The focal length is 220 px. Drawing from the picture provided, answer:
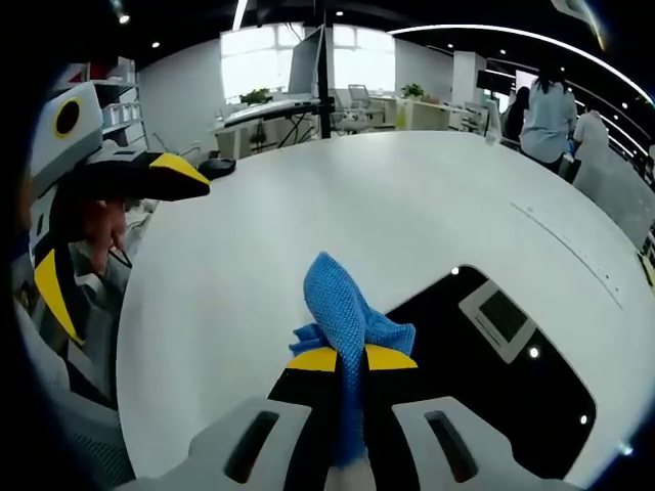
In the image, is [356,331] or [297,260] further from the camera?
[297,260]

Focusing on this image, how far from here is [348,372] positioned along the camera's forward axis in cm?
9.0

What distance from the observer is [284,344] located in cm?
13.7

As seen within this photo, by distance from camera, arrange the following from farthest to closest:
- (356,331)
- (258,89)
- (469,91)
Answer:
(469,91), (258,89), (356,331)

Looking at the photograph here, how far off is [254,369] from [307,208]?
0.197 meters

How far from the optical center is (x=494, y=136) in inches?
58.69

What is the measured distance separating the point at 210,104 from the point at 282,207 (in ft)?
14.318

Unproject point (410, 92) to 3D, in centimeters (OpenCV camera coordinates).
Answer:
(131.7, -293.2, 307.6)

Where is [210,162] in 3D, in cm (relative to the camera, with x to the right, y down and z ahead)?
(-28.6, -19.4, 38.5)

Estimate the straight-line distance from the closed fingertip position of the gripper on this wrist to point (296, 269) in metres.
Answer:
0.088

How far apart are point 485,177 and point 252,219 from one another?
430mm

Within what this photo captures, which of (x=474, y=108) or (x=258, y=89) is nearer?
(x=258, y=89)

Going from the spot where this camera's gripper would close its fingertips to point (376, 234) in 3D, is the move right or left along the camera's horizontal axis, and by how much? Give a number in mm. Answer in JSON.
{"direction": "right", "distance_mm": 26}

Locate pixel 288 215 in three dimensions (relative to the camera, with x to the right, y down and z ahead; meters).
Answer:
(-0.063, -0.042, 0.255)

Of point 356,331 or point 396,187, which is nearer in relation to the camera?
point 356,331

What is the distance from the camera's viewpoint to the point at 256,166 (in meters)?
0.406

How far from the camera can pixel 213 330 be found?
0.142 meters

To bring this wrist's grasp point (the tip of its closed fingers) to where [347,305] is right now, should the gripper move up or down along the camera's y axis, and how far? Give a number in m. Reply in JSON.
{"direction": "up", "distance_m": 0.025}

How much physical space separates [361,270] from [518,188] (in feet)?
1.333

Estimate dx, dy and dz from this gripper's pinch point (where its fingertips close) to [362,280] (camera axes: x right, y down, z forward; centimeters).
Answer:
(0.8, -3.0, 5.0)

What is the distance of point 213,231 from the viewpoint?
24.0 centimetres

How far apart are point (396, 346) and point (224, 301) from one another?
14.2 centimetres

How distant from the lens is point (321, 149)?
1.503 ft

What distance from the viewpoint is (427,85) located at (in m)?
4.051

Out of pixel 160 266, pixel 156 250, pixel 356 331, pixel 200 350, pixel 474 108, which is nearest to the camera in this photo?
pixel 356 331

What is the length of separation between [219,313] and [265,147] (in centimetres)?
350.9

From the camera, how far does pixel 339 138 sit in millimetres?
533
